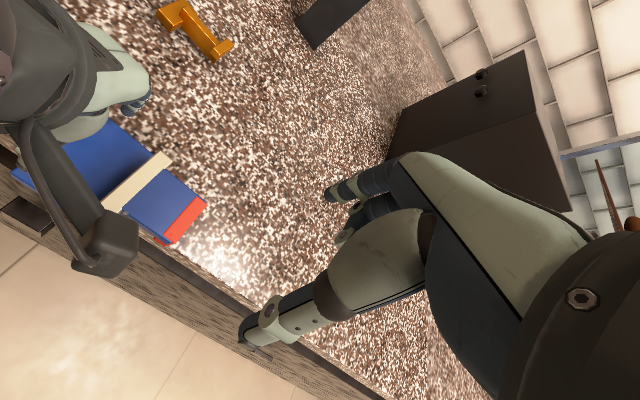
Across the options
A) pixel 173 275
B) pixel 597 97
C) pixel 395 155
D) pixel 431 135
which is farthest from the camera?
pixel 597 97

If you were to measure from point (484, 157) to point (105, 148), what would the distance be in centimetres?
60.5

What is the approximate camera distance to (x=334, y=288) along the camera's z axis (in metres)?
0.09

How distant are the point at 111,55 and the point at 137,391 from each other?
117.0 centimetres

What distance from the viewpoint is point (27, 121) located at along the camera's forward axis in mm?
109

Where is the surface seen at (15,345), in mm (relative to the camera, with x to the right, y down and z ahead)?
(-860, 411, 766)

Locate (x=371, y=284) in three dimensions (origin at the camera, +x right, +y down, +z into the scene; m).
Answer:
(0.015, 0.025, 0.081)

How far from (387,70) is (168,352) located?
123.5 cm

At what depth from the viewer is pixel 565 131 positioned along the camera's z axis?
1.25 meters

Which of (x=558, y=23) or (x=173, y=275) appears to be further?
(x=558, y=23)

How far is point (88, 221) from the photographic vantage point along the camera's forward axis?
4.63 inches

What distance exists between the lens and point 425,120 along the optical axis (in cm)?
66.8

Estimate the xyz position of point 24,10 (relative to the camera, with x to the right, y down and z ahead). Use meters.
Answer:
(-0.104, -0.067, 0.095)

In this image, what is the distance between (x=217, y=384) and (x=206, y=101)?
3.867ft

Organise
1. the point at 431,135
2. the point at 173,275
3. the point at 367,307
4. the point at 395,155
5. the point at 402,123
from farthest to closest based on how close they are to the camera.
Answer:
the point at 402,123
the point at 395,155
the point at 431,135
the point at 173,275
the point at 367,307

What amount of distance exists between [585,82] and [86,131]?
1592 mm

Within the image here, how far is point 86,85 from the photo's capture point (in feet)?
0.40

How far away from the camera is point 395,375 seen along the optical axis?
51.8 cm

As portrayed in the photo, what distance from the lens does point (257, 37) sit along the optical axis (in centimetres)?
45.9

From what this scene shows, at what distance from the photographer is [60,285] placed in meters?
0.85

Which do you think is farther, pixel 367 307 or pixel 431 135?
pixel 431 135

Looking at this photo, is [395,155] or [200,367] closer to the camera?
[395,155]

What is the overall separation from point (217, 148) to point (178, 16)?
0.572ft
